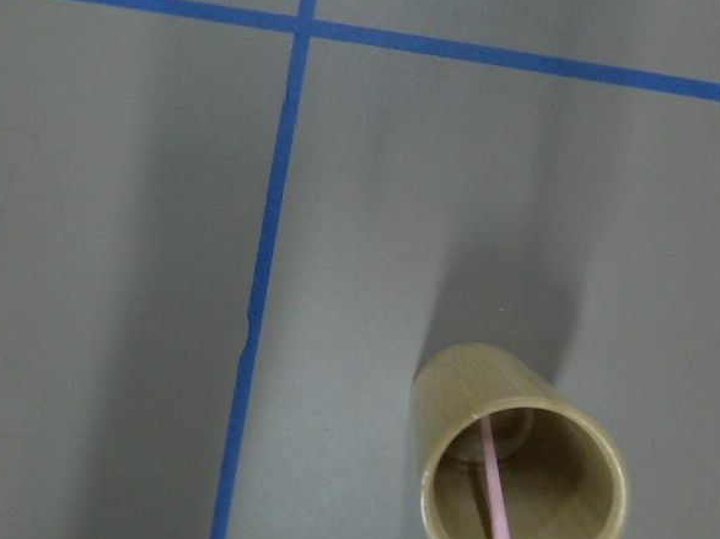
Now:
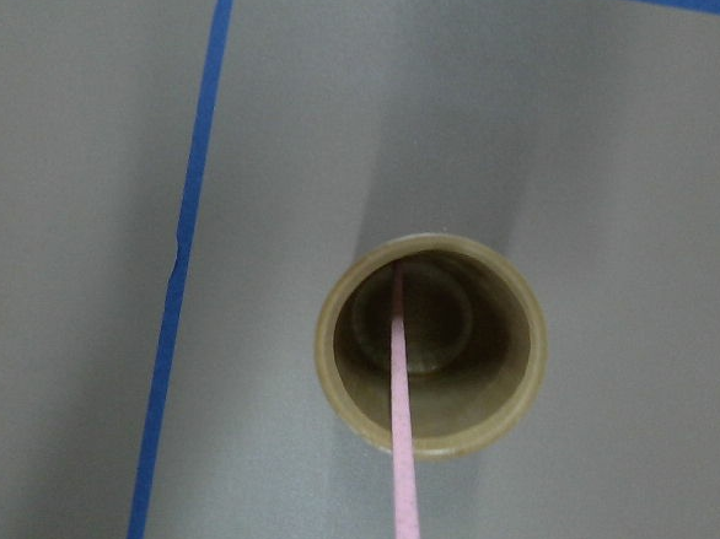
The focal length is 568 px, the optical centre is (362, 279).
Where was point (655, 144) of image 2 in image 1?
[702, 249]
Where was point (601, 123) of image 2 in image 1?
[652, 229]
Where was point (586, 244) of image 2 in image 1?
[637, 341]
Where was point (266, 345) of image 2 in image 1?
[339, 429]
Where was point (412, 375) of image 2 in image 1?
[478, 465]
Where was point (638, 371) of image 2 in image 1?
[682, 456]
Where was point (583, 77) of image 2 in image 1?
[636, 187]
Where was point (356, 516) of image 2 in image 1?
out of view
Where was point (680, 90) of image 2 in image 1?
out of view
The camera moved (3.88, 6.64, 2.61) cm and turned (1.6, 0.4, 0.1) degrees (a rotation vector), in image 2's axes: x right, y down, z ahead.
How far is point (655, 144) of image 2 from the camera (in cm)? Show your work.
Same point in image 1: (702, 249)
Lens distortion: small
Without the rotation = (702, 249) rotated by (-1.6, -0.4, -0.1) degrees = (696, 264)
Disparity in y = 264 - 144 = 120 px
Pixels from centre = 264 - 279 = -15 px
Depth = (focal length · move down - pixels from centre · move ahead) / disparity = (568 · 6.64 - (-15) · 2.61) / 120 = (3771.52 - (-39.15)) / 120 = 3810.67 / 120 = 31.8 cm
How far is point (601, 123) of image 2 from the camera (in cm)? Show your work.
Same point in image 1: (652, 229)
Lens distortion: small
Without the rotation = (652, 229) rotated by (-1.6, -0.4, -0.1) degrees = (646, 245)
Disparity in y = 245 - 123 = 122 px
Pixels from centre = 245 - 279 = -34 px
Depth = (focal length · move down - pixels from centre · move ahead) / disparity = (568 · 6.64 - (-34) · 2.61) / 122 = (3771.52 - (-88.74)) / 122 = 3860.26 / 122 = 31.6 cm
